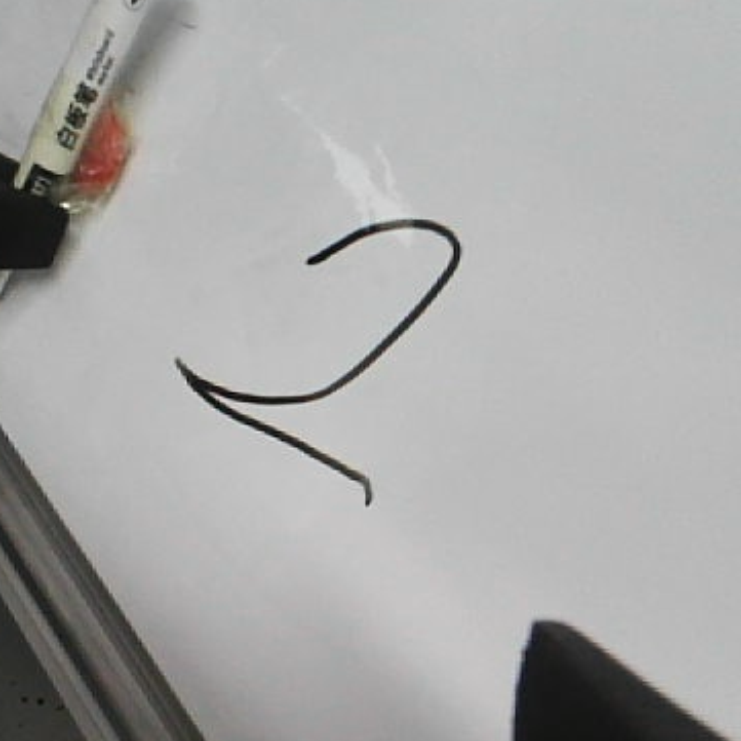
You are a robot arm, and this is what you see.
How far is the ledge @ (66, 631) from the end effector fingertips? Around 21.5 centimeters
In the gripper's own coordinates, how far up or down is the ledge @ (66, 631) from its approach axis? Down: 10.4 centimeters
